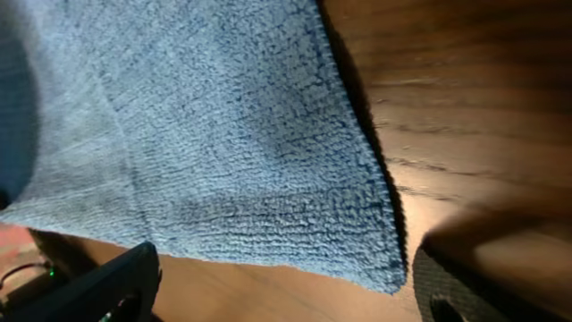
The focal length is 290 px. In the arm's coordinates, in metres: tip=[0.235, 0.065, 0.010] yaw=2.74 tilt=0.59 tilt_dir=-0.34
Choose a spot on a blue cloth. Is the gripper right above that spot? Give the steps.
Blue cloth: pixel (203, 156)
Spot straight below the gripper: (314, 230)
Error right in the picture ≈ -0.057 m
Error up in the picture ≈ 0.016 m
Picture right, in the arm's axes = (cos(yaw), sin(yaw)) = (cos(2.74), sin(2.74)) = (-0.920, 0.391)
Picture up, in the arm's axes = (-sin(yaw), cos(yaw)) = (-0.391, -0.920)
Move = error right × picture right + error up × picture up = -0.057 × (-0.920, 0.391) + 0.016 × (-0.391, -0.920) = (0.046, -0.037) m
New position = tip + move = (0.235, 0.065) + (0.046, -0.037) = (0.281, 0.028) m
Distance to move = √(0.046² + (-0.037)²) = 0.059 m
Lined up (within 0.02 m)? 0.059 ≥ 0.02, so no
